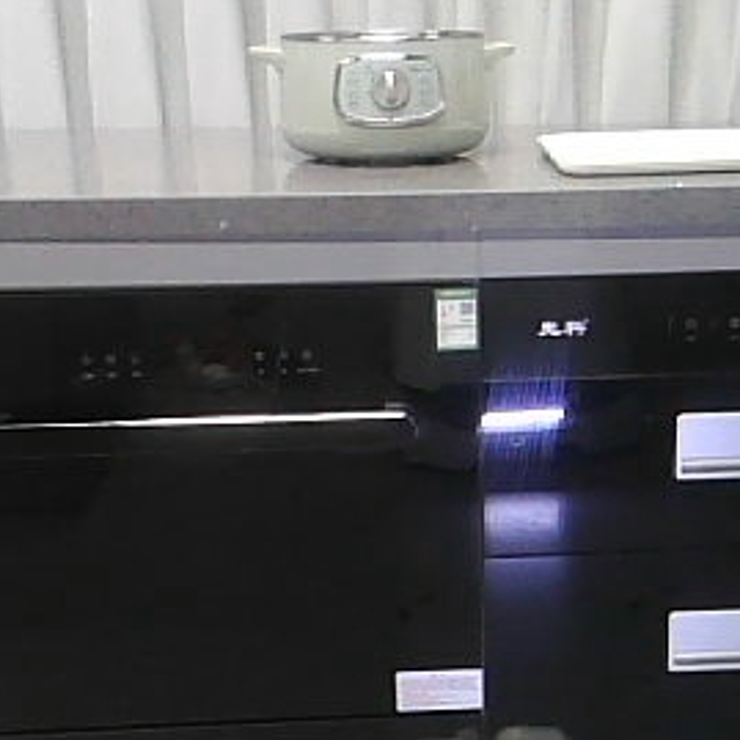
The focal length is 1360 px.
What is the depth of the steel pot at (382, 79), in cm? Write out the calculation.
Real size ≈ 13.4 cm
Edges: (382, 31), (382, 160)
Size in the image = 160 - 31 = 129 px
Depth = focal length × real size / size in the image = 1360 × 13.4 / 129 = 141.3 cm
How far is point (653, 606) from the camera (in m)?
1.527
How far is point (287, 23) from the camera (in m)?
1.872
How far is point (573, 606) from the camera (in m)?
1.520
